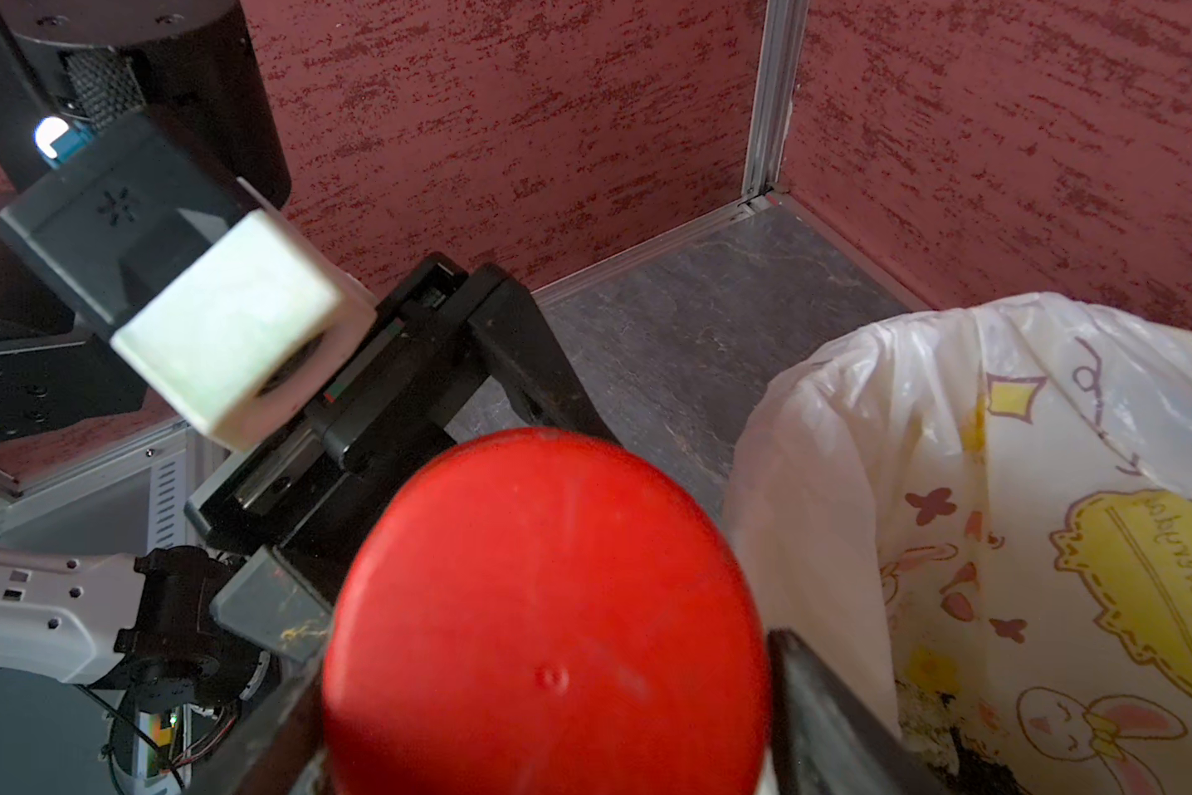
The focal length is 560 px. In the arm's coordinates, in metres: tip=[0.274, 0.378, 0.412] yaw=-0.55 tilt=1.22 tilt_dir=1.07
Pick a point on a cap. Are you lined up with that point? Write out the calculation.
Cap: pixel (544, 669)
Where the gripper would land if lowered straight down: (555, 672)
Error right in the picture ≈ 0.001 m
Error up in the picture ≈ -0.005 m
Picture right, in the arm's axes = (cos(yaw), sin(yaw)) = (cos(-0.55), sin(-0.55)) = (0.853, -0.523)
Picture up, in the arm's axes = (-sin(yaw), cos(yaw)) = (0.523, 0.853)
Move = error right * picture right + error up * picture up = 0.001 * (0.853, -0.523) + (-0.005) * (0.523, 0.853) = (-0.002, -0.005) m
New position = tip + move = (0.274, 0.378) + (-0.002, -0.005) = (0.272, 0.373) m
Distance to move = sqrt((-0.002)^2 + (-0.005)^2) = 0.005 m
Lined up (within 0.02 m)? 0.005 < 0.02, so yes
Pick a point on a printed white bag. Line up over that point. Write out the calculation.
Printed white bag: pixel (1060, 556)
Where the gripper would land if lowered straight down: (555, 672)
Error right in the picture ≈ 0.209 m
Error up in the picture ≈ 0.084 m
Picture right, in the arm's axes = (cos(yaw), sin(yaw)) = (cos(-0.55), sin(-0.55)) = (0.853, -0.523)
Picture up, in the arm's axes = (-sin(yaw), cos(yaw)) = (0.523, 0.853)
Move = error right * picture right + error up * picture up = 0.209 * (0.853, -0.523) + 0.084 * (0.523, 0.853) = (0.222, -0.038) m
New position = tip + move = (0.274, 0.378) + (0.222, -0.038) = (0.496, 0.340) m
Distance to move = sqrt(0.222^2 + (-0.038)^2) = 0.225 m
Already lined up (within 0.02 m)? 0.225 >= 0.02, so no
